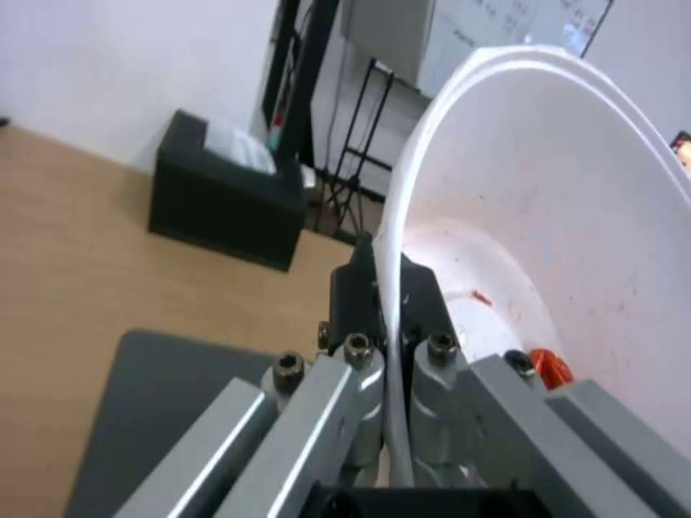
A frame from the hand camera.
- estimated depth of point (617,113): 7.6 inches
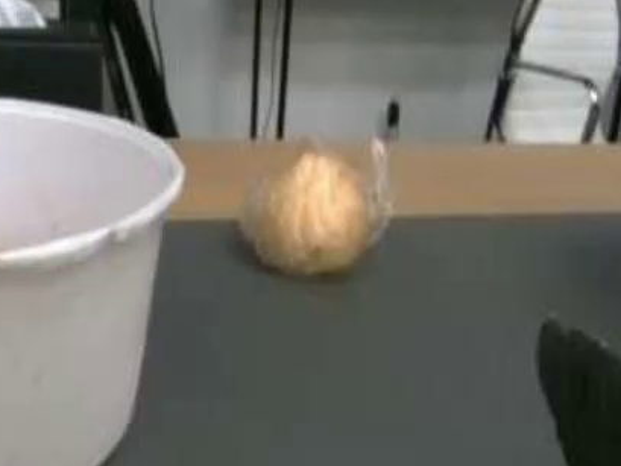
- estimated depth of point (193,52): 119.4 inches
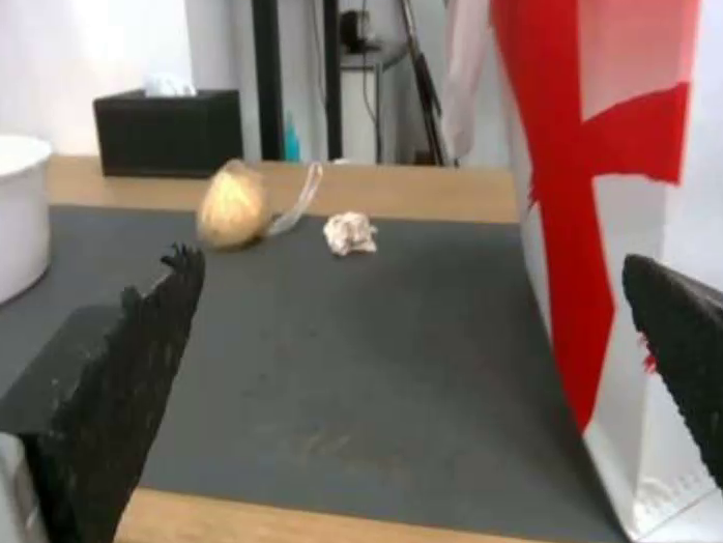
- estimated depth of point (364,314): 17.3 inches
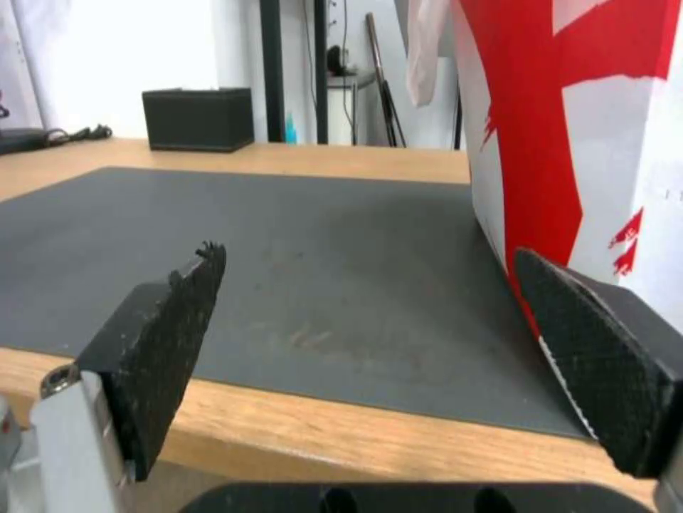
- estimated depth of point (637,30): 5.8 inches
